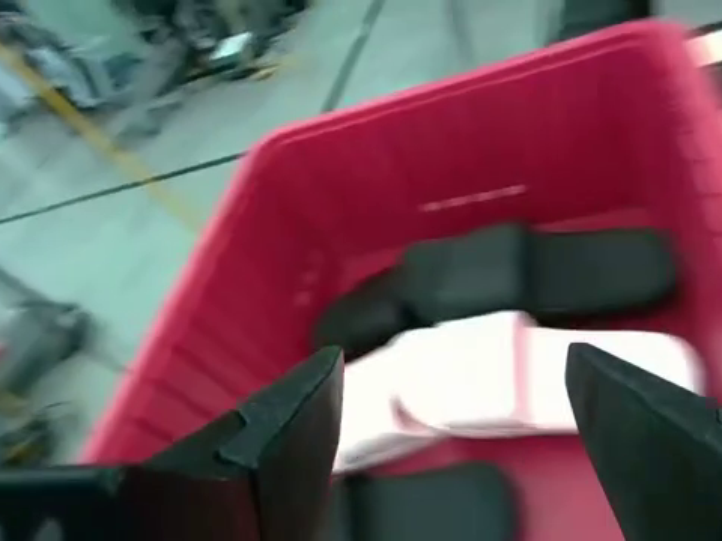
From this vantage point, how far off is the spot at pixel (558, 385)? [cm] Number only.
38.1
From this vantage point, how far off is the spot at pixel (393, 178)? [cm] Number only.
54.0
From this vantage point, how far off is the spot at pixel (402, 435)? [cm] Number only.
42.0
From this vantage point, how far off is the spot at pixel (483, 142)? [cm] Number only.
48.5
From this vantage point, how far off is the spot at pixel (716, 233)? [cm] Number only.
28.8
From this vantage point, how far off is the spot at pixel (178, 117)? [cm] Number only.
391.6
